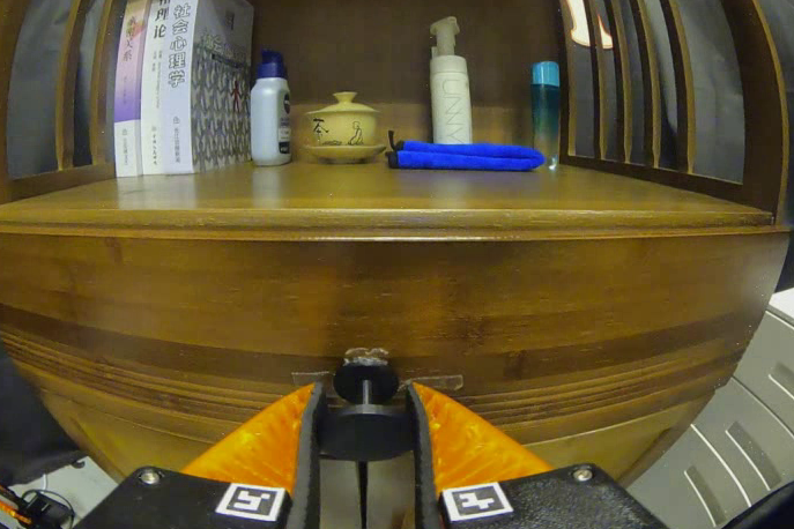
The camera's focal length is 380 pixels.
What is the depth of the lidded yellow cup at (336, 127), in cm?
39.1
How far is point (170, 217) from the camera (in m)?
0.161
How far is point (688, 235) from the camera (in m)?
0.144
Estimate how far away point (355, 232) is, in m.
0.156
